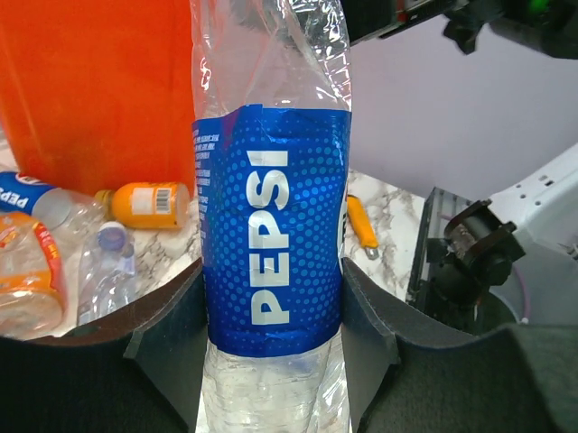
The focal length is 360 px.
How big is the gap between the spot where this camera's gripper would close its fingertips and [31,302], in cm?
29.6

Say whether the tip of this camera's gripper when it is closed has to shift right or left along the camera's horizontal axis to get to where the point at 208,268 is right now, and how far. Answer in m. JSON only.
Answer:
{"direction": "left", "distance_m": 0.021}

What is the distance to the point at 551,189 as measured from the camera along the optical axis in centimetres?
40.2

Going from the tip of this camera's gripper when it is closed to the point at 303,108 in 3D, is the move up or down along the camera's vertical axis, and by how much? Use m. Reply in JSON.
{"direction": "up", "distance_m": 0.052}

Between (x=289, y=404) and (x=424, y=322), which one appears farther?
(x=289, y=404)

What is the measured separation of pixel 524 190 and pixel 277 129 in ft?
1.413

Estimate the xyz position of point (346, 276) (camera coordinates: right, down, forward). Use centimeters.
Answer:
(1.8, 1.9, 11.9)

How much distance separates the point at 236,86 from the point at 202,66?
0.048 ft

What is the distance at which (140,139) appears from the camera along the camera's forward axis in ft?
1.505

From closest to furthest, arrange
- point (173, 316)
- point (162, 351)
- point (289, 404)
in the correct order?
point (162, 351), point (173, 316), point (289, 404)

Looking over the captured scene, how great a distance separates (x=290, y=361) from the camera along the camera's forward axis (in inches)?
4.61

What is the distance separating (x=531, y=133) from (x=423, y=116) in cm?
19.4

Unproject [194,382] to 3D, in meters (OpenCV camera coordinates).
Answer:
(-0.026, 0.042, 0.092)

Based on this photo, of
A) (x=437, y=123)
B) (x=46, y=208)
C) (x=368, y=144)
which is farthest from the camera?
(x=368, y=144)

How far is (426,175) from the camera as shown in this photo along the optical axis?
76.1cm

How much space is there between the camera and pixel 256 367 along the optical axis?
0.383 ft

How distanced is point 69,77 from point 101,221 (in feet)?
0.570

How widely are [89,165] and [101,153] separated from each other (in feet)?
0.084

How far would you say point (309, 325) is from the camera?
0.369 feet

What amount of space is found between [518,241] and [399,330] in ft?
1.398

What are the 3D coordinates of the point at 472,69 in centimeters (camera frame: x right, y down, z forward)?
(32.1, -27.0, 62.2)

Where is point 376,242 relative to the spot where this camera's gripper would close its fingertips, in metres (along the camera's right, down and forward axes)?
(0.143, 0.016, 0.426)

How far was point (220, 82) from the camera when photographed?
10.7 centimetres

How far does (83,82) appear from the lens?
1.309 feet

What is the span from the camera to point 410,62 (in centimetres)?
65.6

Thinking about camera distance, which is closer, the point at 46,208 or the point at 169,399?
the point at 169,399

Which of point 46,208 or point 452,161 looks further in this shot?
point 452,161
